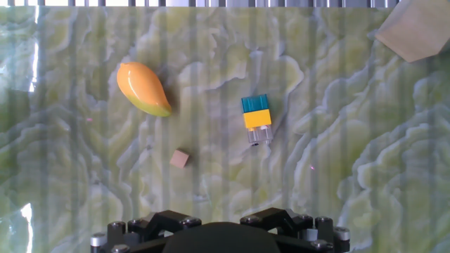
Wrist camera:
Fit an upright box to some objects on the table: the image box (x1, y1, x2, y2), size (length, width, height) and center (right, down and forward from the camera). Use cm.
1. orange mango: [117, 62, 172, 117]; [8.0, 4.4, 3.4]; [-10.1, -4.5, 40.5] cm

